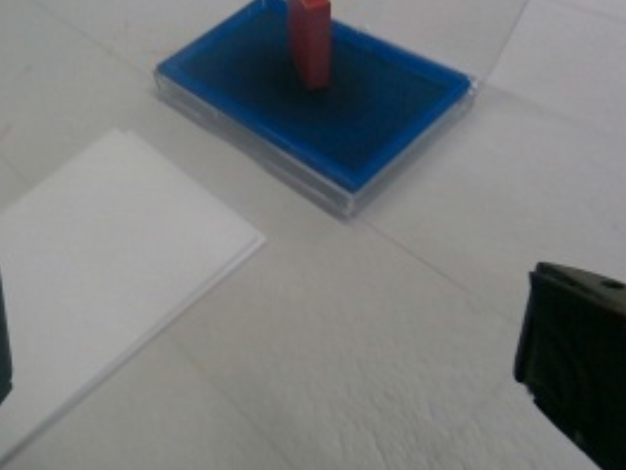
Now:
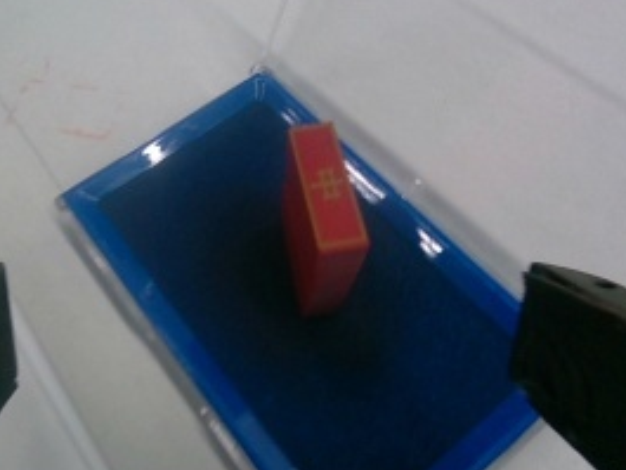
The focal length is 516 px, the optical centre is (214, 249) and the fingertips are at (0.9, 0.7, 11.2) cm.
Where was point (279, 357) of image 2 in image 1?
[302, 112]
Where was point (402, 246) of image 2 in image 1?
[358, 53]
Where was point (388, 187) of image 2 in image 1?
[347, 28]
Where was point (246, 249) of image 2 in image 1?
[271, 71]
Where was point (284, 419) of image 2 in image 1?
[313, 137]
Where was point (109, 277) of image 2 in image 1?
[194, 101]
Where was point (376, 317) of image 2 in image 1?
[350, 85]
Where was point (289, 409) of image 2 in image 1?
[315, 133]
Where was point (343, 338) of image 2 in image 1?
[334, 97]
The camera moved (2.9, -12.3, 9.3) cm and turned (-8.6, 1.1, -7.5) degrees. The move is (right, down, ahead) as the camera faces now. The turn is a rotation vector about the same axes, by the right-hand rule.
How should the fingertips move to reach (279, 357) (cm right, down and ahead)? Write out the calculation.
Same point in image 1: (302, 112)
Lens distortion: small
Corrected for the turn = (302, 112) rotated by (8.6, -1.1, 7.5) degrees = (319, 39)
Shift in y = 39 - 357 = -318 px
Pixels from centre = 39 - 249 = -210 px
Depth = (focal length × move down - pixels from centre × move ahead) / shift = (516 × (-12.3) - (-210) × 9.3) / (-318) = (-6346.8 - (-1953)) / (-318) = -4393.8 / (-318) = 13.8 cm
Right of the camera = (x - centre x) × depth / focal length = (279 - 214) × 13.8 / 516 = 1.7 cm
Down from the camera = (y - centre y) × depth / focal length = (357 - 249) × 13.8 / 516 = 2.9 cm
Offset = (right, down, depth) - fingertips = (1.7, 2.9, 13.8) - (0.9, 0.7, 11.2) = (0.8, 2.2, 2.6) cm
Between the fingers? no
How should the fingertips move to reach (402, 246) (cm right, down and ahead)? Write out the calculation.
Same point in image 1: (358, 53)
Lens distortion: small
Corrected for the turn = (358, 53) rotated by (8.6, -1.1, 7.5) degrees = (388, -18)
Shift in y = -18 - 246 = -264 px
Pixels from centre = -18 - 249 = -267 px
Depth = (focal length × move down - pixels from centre × move ahead) / shift = (516 × (-12.3) - (-267) × 9.3) / (-264) = (-6346.8 - (-2483.1)) / (-264) = -3863.7 / (-264) = 14.6 cm
Right of the camera = (x - centre x) × depth / focal length = (402 - 214) × 14.6 / 516 = 5.3 cm
Down from the camera = (y - centre y) × depth / focal length = (246 - 249) × 14.6 / 516 = -0.1 cm
Offset = (right, down, depth) - fingertips = (5.3, -0.1, 14.6) - (0.9, 0.7, 11.2) = (4.4, -0.8, 3.4) cm
Between the fingers? no
